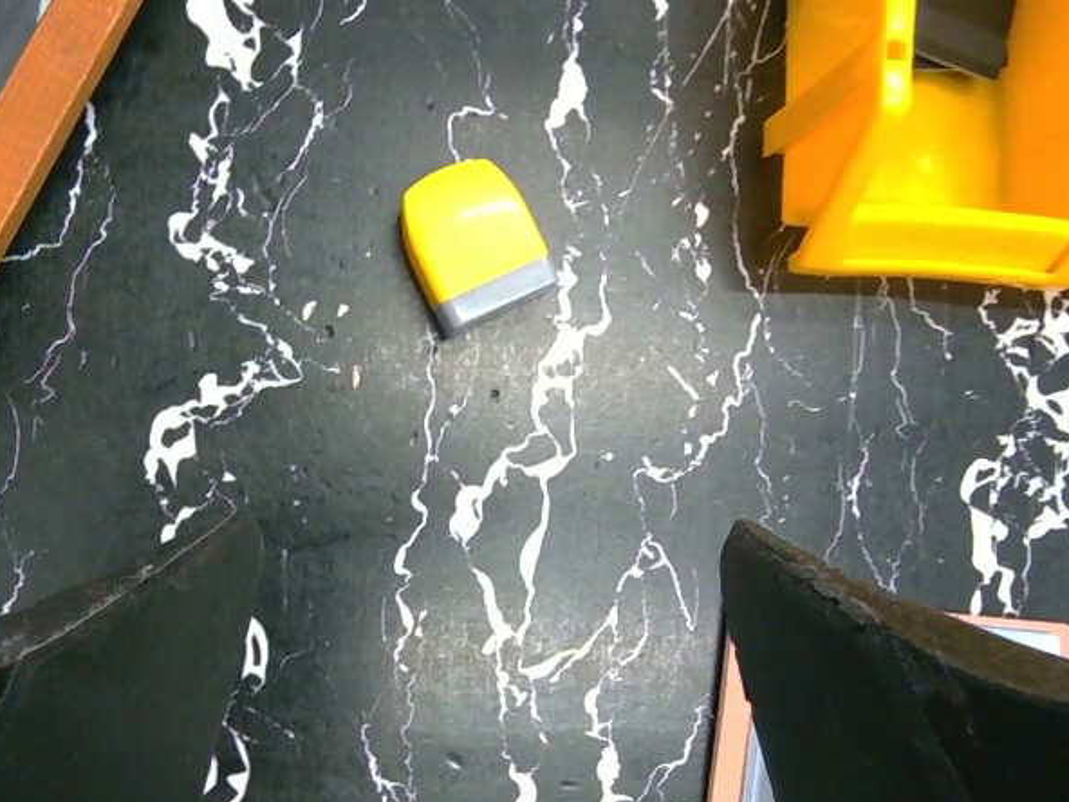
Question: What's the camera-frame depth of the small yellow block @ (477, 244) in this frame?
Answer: 26.7 cm

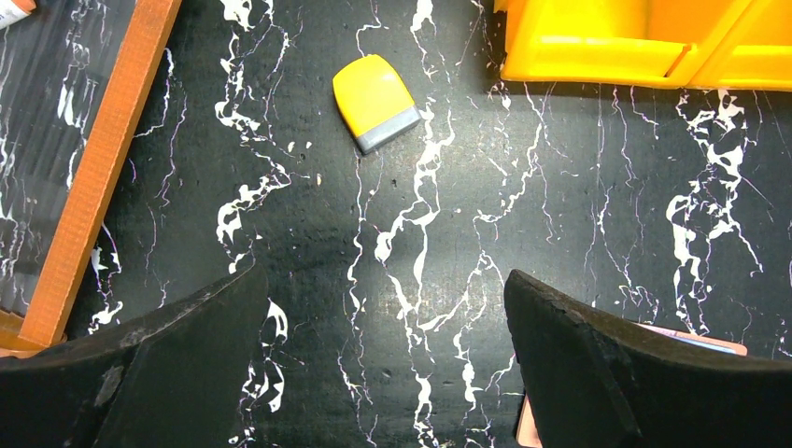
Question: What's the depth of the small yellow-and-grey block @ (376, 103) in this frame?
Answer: 25.2 cm

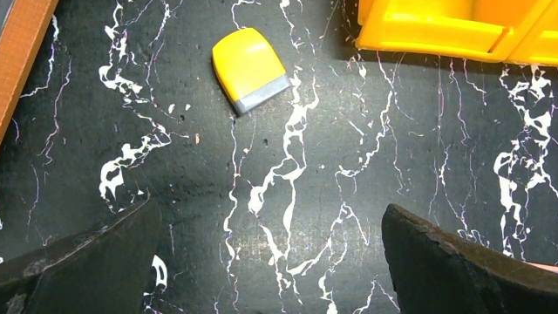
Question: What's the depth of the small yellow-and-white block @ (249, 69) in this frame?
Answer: 26.2 cm

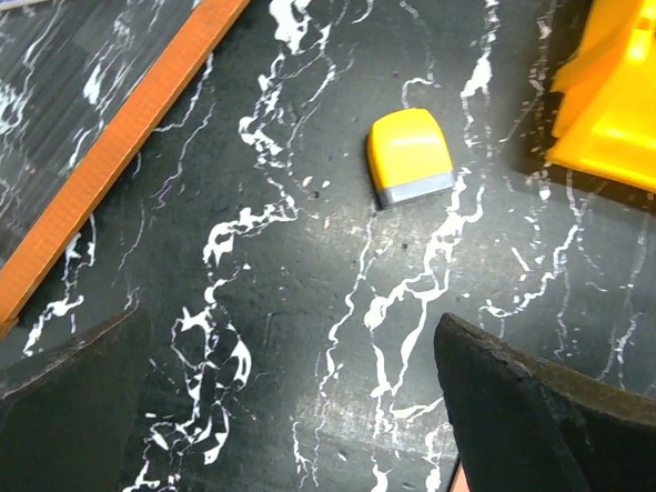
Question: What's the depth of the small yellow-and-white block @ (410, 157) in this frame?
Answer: 27.9 cm

